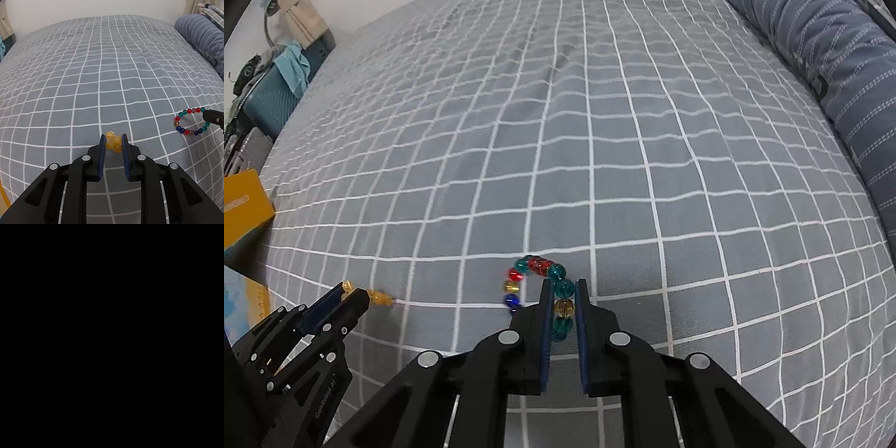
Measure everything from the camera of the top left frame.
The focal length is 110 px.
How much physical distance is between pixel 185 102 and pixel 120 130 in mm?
170

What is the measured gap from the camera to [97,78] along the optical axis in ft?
0.807

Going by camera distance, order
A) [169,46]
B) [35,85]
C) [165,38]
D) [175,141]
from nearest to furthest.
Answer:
1. [175,141]
2. [35,85]
3. [169,46]
4. [165,38]

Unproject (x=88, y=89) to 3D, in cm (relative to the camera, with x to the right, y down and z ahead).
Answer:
(-5.2, -5.0, 22.5)

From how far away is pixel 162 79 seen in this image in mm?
249

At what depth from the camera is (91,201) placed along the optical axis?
0.345 feet

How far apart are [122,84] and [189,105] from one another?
0.169m

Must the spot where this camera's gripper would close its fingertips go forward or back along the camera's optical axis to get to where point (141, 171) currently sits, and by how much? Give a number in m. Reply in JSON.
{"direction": "back", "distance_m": 0.066}

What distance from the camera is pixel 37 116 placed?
0.600ft

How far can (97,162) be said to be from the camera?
70 millimetres

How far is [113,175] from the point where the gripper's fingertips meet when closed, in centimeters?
5.2

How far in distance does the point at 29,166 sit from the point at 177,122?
0.934 ft

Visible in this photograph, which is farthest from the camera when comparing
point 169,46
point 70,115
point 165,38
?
point 165,38

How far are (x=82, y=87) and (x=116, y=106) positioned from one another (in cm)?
9.2

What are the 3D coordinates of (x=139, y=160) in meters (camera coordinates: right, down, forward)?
(0.020, 0.036, 0.070)

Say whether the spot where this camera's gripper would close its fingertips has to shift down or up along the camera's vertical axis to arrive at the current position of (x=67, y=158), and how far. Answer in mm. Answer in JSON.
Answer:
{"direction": "down", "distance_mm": 35}

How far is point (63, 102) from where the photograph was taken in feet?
0.671

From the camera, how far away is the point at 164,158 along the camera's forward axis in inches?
5.52

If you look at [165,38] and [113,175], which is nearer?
[113,175]

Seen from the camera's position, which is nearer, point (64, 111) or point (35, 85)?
point (64, 111)

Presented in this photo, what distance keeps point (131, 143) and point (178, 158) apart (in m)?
0.086

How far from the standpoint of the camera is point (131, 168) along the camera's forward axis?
0.066 metres

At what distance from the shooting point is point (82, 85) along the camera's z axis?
232mm

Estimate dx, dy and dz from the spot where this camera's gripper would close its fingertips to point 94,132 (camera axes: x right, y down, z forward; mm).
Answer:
(-30, -3, 38)

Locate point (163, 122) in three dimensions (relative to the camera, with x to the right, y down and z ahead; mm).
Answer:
(93, 19, 178)

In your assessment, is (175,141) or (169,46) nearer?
(175,141)

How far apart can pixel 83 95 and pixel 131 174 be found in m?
0.187
